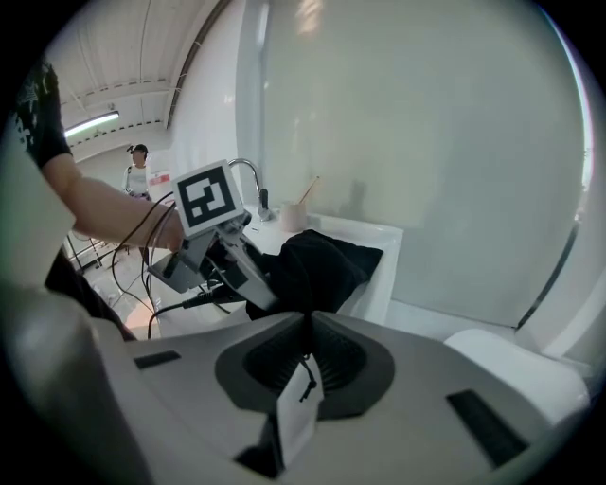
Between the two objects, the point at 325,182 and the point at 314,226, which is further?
the point at 325,182

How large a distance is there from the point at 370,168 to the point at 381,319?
0.482 m

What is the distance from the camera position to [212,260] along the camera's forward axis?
131mm

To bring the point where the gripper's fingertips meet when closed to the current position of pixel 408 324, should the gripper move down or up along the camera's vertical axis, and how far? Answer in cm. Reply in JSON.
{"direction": "down", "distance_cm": 30.5}

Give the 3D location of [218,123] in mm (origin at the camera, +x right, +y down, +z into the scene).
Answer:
(-562, -750, 673)

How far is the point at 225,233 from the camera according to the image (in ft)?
0.439

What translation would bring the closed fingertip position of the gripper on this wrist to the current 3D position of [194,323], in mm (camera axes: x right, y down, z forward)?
(-283, 162, 178)

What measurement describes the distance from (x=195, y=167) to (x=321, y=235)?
159.3cm

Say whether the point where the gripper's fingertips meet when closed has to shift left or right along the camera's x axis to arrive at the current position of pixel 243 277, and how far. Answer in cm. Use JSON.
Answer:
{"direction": "left", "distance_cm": 5.6}

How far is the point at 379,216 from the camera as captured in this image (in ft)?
1.641

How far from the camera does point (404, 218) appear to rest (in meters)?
0.448

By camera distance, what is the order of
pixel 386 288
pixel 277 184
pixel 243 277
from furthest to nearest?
1. pixel 277 184
2. pixel 386 288
3. pixel 243 277

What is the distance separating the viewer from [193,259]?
0.116m

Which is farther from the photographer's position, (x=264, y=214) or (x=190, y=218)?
(x=264, y=214)

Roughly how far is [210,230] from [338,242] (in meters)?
0.322

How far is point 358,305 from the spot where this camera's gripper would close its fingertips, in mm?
149

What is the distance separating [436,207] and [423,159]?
0.163 metres

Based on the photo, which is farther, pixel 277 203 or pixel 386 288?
pixel 277 203

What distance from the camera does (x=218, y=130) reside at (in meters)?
0.694

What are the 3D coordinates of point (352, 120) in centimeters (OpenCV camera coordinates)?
(16.9, -43.7, 41.6)

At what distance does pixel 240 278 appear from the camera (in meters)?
0.135

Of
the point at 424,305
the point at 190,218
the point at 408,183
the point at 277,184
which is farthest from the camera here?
the point at 277,184

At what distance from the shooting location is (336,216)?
0.602 meters

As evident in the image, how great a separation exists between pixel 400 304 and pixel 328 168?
2.283 ft

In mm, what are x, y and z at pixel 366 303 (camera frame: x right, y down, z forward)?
(98, 102, 211)

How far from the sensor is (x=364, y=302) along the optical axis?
21.4cm

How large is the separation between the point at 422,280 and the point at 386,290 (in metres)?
0.422
